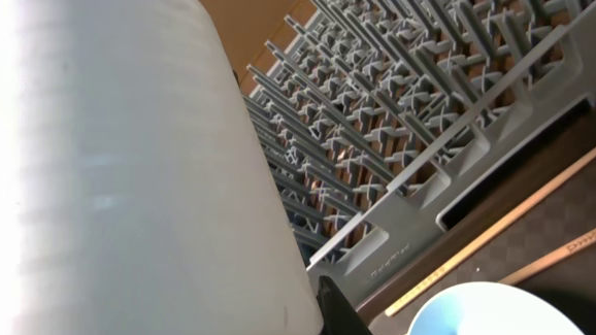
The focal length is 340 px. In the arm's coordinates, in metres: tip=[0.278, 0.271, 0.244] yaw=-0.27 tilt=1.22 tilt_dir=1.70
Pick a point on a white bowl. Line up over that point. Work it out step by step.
White bowl: at (486, 328)
Where the gripper would land: (279, 306)
Offset right in the image: about -0.019 m, after correcting for the viewing angle (in raw pixels, the point is right of the landing spot)
Offset up in the image: about 0.032 m, after correcting for the viewing angle (in raw pixels, the point is below the landing spot)
Image right, in the arm's axes = (cos(yaw), sin(yaw)) = (cos(-0.27), sin(-0.27)) = (0.964, -0.267)
Image up, in the arm's axes = (-sin(yaw), cos(yaw)) = (0.267, 0.964)
Move = offset right * image right + offset up * image up = -0.019 * (0.964, -0.267) + 0.032 * (0.267, 0.964) = (-0.010, 0.036) m
Goal = tip + move = (0.278, 0.271) + (-0.010, 0.036) = (0.268, 0.307) m
Distance to move = sqrt((-0.010)^2 + 0.036^2) = 0.037 m
Lined up to begin with (within 0.02 m)? 0.037 >= 0.02, so no
